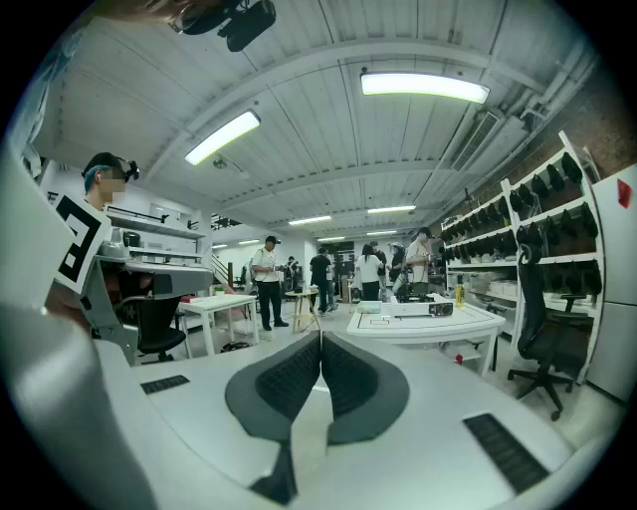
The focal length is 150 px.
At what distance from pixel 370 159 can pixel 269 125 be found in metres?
1.770

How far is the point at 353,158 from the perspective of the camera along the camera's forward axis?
7.708 ft

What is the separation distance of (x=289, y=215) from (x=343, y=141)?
3.297 metres

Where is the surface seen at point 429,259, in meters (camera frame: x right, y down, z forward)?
(1.704, 0.036, 2.073)

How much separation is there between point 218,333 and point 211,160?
3.136 m

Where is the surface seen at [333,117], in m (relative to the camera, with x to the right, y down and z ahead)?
(0.165, -1.800, 1.518)

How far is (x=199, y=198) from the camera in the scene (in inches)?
114.60

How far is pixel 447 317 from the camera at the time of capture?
2.150 ft

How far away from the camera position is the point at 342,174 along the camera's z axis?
260.7cm

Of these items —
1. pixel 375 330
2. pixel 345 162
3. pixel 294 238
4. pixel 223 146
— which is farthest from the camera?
pixel 294 238

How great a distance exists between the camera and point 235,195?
3.286 meters

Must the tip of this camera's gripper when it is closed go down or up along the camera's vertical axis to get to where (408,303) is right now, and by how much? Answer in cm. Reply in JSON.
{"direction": "down", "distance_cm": 21.5}

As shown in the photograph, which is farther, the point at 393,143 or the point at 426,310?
the point at 393,143

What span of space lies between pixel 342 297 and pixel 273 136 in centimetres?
459.4

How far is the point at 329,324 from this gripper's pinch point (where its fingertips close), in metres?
3.200

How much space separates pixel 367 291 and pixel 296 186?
2.605 metres

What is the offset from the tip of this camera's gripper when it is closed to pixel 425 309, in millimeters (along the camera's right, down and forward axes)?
(592, 239, 615)

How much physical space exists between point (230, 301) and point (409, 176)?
3928 millimetres

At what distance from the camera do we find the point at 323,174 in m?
2.716

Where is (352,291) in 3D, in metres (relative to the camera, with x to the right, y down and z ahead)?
(1.053, 1.134, 4.868)

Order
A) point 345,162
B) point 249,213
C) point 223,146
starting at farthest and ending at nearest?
point 249,213, point 345,162, point 223,146

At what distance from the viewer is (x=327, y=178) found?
2.688 metres

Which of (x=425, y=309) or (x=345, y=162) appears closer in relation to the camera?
(x=425, y=309)

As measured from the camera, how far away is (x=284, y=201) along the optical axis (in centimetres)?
390.0

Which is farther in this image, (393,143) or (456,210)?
(456,210)

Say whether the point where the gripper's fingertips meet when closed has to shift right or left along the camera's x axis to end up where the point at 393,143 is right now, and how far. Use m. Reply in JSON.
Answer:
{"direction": "right", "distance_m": 1.160}

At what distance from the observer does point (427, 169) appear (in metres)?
2.154
